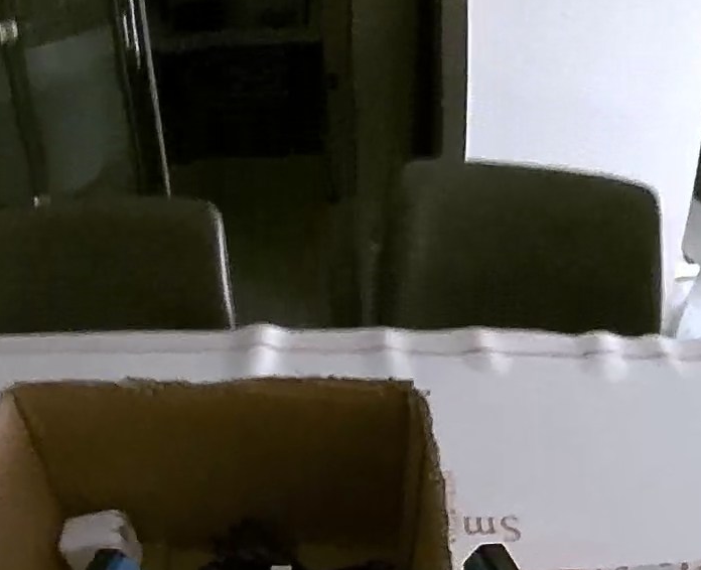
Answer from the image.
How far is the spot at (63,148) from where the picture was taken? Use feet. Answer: 4.9
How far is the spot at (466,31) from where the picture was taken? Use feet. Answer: 4.0
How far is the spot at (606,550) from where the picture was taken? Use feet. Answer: 1.3
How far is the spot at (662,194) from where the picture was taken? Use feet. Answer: 4.6
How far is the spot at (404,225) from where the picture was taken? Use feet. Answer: 2.6
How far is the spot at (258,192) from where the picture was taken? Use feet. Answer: 6.1
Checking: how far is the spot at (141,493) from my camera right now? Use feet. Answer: 1.1
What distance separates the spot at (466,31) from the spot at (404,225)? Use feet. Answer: 2.2
